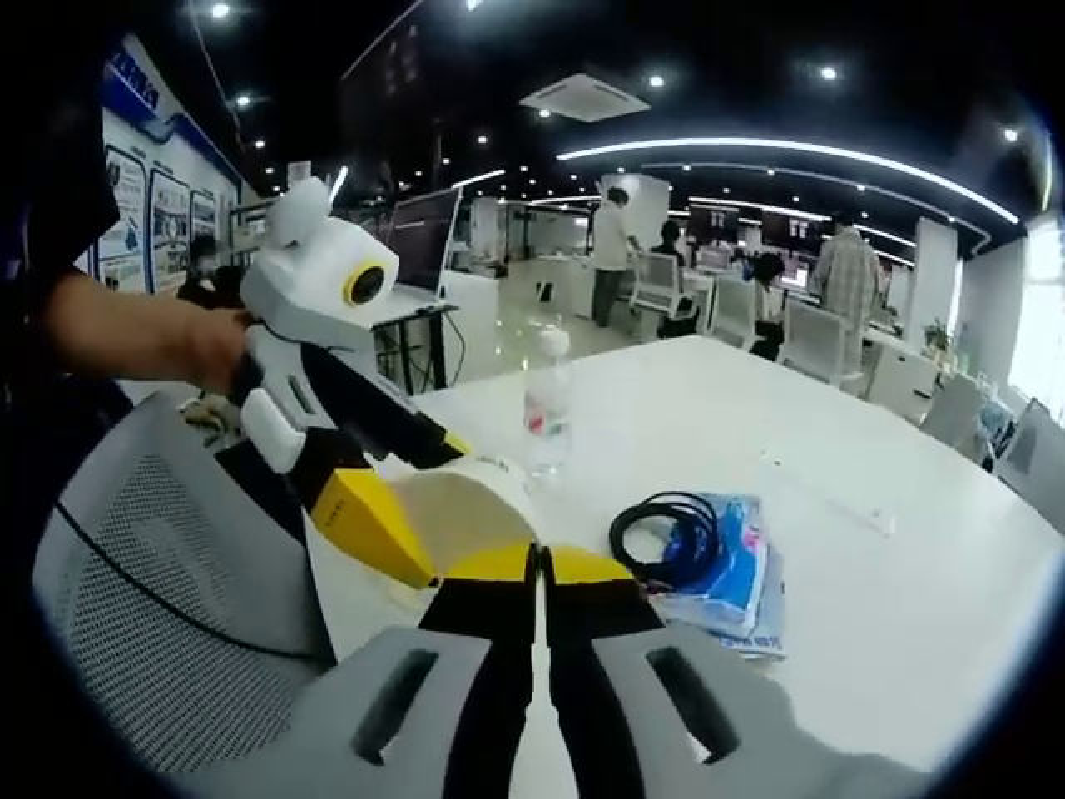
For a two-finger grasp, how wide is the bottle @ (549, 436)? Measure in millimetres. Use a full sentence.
A grasp on the bottle @ (549, 436) requires a jaw opening of about 50 mm.

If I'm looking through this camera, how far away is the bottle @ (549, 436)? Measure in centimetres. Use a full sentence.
Looking through the camera, the bottle @ (549, 436) is about 39.4 cm away.

